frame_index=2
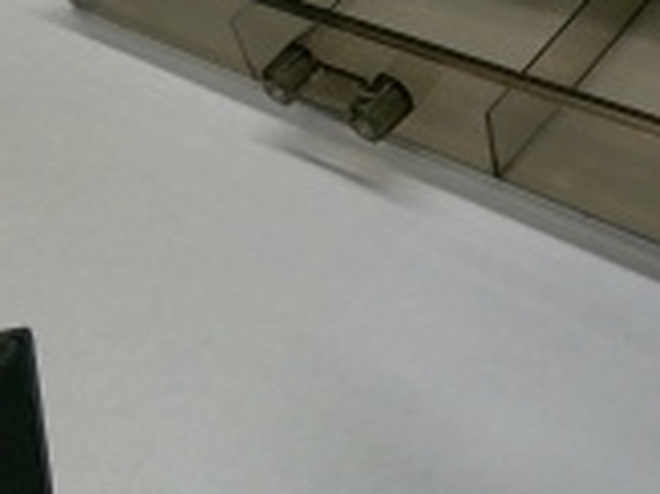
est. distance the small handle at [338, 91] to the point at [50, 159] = 78 mm
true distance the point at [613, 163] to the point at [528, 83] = 20 mm
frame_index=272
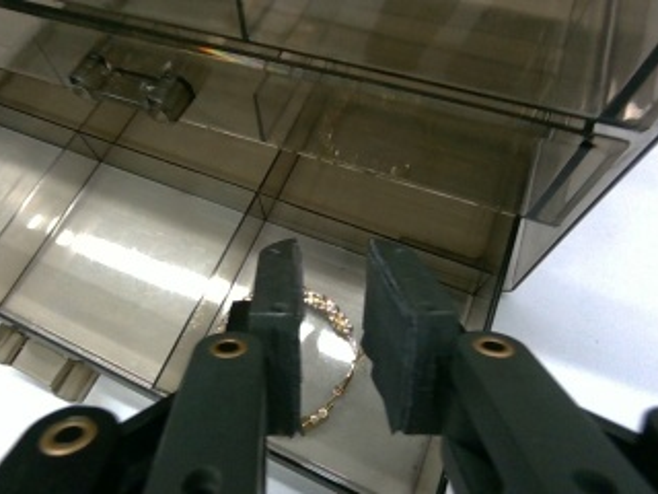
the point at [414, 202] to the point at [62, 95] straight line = 144 mm
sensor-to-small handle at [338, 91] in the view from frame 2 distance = 186 mm
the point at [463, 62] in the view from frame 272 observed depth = 85 mm
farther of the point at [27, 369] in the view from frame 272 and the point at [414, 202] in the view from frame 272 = the point at [414, 202] in the view from frame 272
